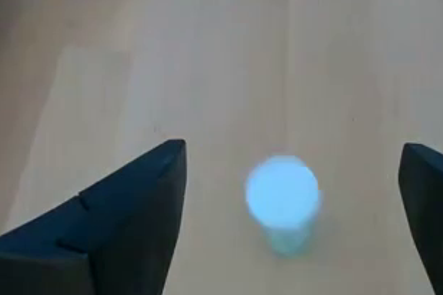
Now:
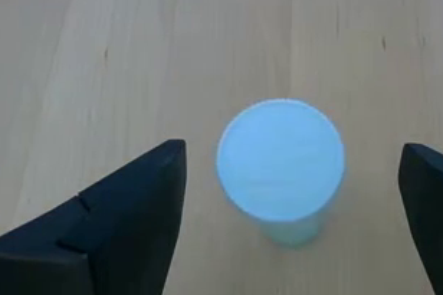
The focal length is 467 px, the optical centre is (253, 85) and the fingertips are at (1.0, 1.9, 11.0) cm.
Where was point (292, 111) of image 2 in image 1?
[290, 166]
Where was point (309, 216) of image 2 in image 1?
[300, 226]
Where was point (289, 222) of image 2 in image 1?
[285, 231]
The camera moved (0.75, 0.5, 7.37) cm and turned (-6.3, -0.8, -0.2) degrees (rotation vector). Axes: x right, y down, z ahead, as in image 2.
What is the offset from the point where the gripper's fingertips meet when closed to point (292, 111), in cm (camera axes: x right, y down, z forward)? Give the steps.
In image 1: (290, 166)
Lens distortion: small
Without the rotation = (290, 166) rotated by (6.3, 0.8, 0.2) degrees = (296, 114)
Disparity in x = 296 - 292 = 4 px, too small to triangulate
Estimated depth: about 9.7 cm
Right of the camera = (x - centre x) * depth / focal length = (292 - 253) * 9.7 / 467 = 0.8 cm
Down from the camera = (y - centre y) * depth / focal length = (111 - 85) * 9.7 / 467 = 0.5 cm
From the fingertips = (right, down, depth) - fingertips = (0.8, 0.5, 9.7) - (1.0, 1.9, 11.0) = (-0.2, -1.4, -1.3) cm
Would closing now pinch that exact spot? maybe
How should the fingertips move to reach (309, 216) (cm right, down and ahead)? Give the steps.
In image 1: (300, 226)
Lens distortion: small
Without the rotation = (300, 226) rotated by (6.3, 0.8, 0.2) degrees = (305, 172)
Disparity in y = 172 - 216 = -44 px
Pixels from centre = 172 - 85 = 87 px
Depth = (focal length * move down - pixels from centre * move ahead) / disparity = (467 * 0.5 - 87 * 7.37) / (-44) = (233.5 - 641.19) / (-44) = -407.69 / (-44) = 9.3 cm
Right of the camera = (x - centre x) * depth / focal length = (309 - 253) * 9.3 / 467 = 1.1 cm
Down from the camera = (y - centre y) * depth / focal length = (216 - 85) * 9.3 / 467 = 2.6 cm
From the fingertips = (right, down, depth) - fingertips = (1.1, 2.6, 9.3) - (1.0, 1.9, 11.0) = (0.1, 0.7, -1.7) cm
Would closing now pinch that exact spot? yes
